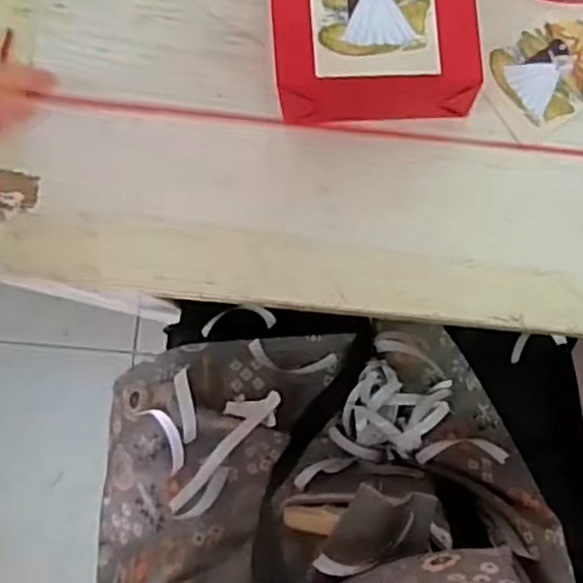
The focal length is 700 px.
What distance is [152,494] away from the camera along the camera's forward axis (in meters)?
0.583

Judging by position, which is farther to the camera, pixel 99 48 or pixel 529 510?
pixel 529 510

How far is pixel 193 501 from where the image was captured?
550mm

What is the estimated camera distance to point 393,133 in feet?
1.257

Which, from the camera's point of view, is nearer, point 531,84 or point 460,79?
point 460,79

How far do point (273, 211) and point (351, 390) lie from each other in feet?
0.759

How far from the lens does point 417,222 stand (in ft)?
1.231

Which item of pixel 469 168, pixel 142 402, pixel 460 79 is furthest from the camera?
pixel 142 402

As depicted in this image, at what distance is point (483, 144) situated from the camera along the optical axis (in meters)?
0.376

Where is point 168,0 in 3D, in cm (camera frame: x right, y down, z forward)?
(-6.1, -15.7, 40.7)

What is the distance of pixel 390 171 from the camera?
38.0 centimetres

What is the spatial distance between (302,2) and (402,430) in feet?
1.102

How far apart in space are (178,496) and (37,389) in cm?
65.3

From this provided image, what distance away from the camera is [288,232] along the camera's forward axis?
1.266 ft

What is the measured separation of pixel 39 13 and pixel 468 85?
23.1 cm

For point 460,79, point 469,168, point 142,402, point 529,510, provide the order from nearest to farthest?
1. point 460,79
2. point 469,168
3. point 529,510
4. point 142,402

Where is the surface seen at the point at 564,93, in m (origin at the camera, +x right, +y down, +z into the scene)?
(0.157, -0.115, 0.379)

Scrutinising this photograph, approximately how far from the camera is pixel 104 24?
0.406 metres

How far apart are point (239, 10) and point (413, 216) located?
149mm

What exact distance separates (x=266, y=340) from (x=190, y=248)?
0.208 m

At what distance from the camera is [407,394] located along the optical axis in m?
0.560

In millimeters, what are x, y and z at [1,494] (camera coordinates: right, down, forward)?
(-414, 307, 1157)
